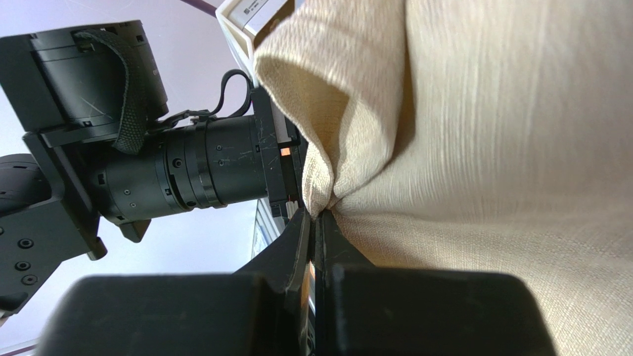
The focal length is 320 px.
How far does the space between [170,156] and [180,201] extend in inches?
1.15

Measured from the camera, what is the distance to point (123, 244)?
0.55 m

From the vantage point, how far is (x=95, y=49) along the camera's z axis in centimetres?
15.5

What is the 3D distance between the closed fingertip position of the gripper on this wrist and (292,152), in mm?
54

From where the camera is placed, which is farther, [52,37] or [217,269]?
[217,269]

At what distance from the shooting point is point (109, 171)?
18.6 cm

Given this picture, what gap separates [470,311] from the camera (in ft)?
0.10

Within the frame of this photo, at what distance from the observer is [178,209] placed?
0.20 m

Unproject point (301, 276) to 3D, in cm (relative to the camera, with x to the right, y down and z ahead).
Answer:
(-0.2, 2.3, 7.5)

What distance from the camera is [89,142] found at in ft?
0.60

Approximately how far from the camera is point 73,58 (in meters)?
0.15

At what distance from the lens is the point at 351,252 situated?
89mm

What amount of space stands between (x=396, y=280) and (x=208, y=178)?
6.88 inches

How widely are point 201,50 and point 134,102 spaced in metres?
0.24

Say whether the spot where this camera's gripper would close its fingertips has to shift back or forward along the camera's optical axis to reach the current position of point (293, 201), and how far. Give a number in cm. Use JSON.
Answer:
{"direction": "forward", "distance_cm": 4.3}

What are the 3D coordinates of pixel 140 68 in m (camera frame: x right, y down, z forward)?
(-0.093, -0.059, 0.171)

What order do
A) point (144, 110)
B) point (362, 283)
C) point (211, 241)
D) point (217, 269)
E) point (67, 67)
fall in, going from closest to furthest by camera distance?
1. point (362, 283)
2. point (67, 67)
3. point (144, 110)
4. point (211, 241)
5. point (217, 269)

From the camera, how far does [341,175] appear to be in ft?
0.43

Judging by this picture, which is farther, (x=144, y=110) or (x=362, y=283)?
(x=144, y=110)

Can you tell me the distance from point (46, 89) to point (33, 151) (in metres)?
0.03

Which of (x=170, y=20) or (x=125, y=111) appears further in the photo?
(x=170, y=20)

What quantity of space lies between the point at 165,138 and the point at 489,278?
0.643 ft

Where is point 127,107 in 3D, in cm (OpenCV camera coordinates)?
(-9.8, -3.7, 16.8)

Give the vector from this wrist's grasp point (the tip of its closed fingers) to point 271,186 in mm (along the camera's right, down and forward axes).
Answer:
(-23, -12, 34)

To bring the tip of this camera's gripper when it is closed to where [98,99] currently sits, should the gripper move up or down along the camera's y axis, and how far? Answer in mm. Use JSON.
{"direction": "up", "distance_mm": 57}

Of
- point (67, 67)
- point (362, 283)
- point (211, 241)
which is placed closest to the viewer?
point (362, 283)

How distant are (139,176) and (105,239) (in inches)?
16.72
